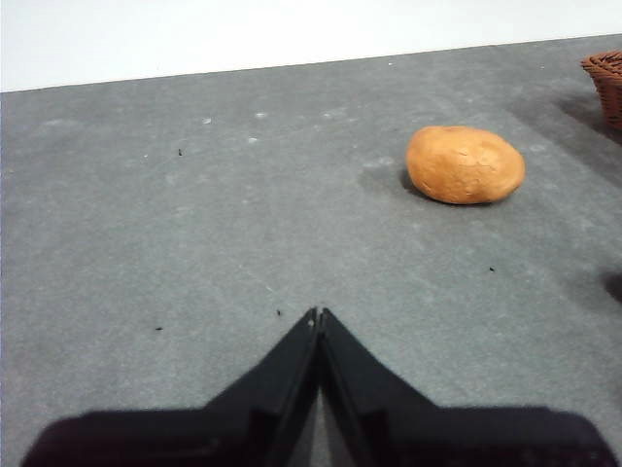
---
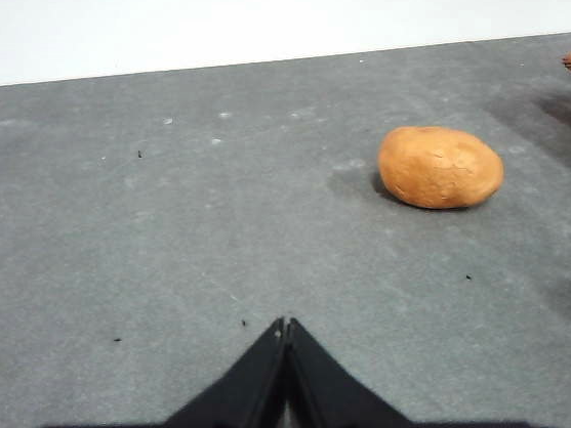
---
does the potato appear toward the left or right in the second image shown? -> Right.
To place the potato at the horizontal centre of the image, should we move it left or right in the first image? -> Left.
